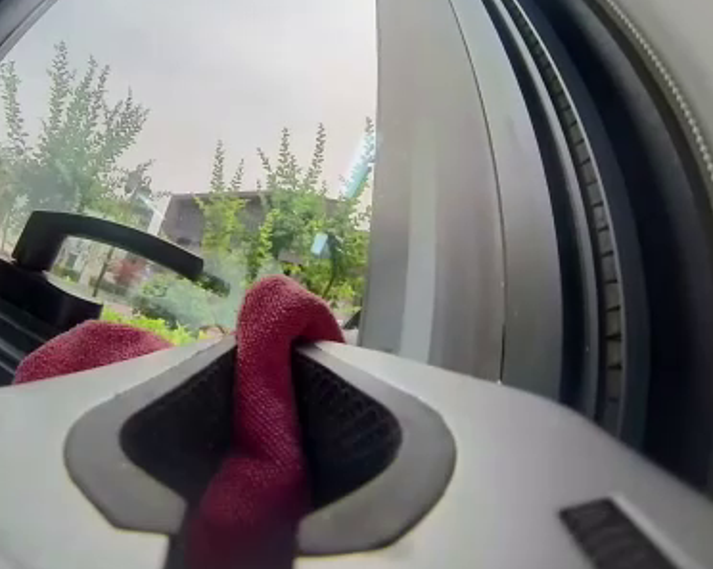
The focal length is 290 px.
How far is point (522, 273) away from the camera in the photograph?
206 millimetres

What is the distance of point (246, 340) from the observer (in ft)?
0.323

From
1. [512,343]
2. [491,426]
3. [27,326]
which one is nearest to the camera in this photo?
[491,426]

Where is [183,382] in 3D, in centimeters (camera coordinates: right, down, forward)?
(-4.4, 2.9, 6.9)

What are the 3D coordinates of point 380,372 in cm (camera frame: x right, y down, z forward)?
(0.7, 2.5, 8.8)

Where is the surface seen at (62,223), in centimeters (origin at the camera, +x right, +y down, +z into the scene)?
(-16.9, -2.6, 11.1)

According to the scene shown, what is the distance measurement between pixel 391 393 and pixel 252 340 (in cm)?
5.0

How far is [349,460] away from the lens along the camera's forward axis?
0.088 m

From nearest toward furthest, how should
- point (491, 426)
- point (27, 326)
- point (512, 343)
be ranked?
point (491, 426) → point (27, 326) → point (512, 343)

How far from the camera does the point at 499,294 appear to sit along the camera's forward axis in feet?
0.749

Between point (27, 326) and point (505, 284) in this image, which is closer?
point (27, 326)

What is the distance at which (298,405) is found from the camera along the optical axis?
0.106m

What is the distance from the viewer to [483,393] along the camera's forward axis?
77 millimetres

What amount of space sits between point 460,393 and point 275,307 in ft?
0.212

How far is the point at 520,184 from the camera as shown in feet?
0.687

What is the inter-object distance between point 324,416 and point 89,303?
0.438 feet

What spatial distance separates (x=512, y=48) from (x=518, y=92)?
5.4 centimetres

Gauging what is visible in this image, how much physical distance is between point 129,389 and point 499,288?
0.237 metres

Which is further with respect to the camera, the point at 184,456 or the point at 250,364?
the point at 250,364

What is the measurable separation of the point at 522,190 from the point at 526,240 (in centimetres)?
3.7

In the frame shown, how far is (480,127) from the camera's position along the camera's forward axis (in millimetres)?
263

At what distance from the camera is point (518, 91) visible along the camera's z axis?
202 millimetres
